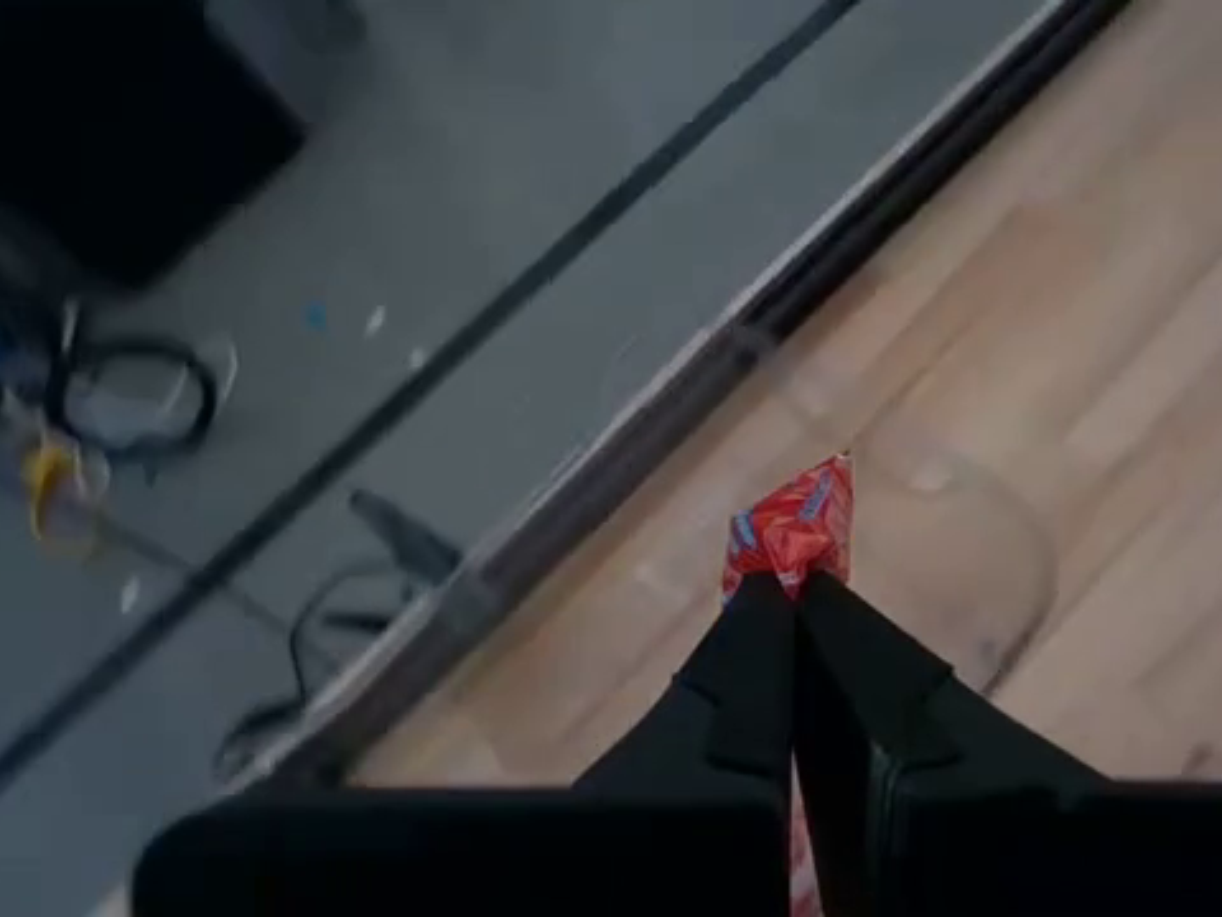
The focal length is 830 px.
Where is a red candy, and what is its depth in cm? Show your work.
Position in the image: (790, 533)
Opposite edges: (729, 528), (849, 528)
Apparent size = 849 − 729 = 120 px
Real size ≈ 1.7 cm
Depth = focal length × real size ÷ apparent size = 830 × 1.7 ÷ 120 = 11.8 cm
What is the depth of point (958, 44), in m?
1.67
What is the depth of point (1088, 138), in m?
0.42
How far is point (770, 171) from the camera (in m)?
1.65
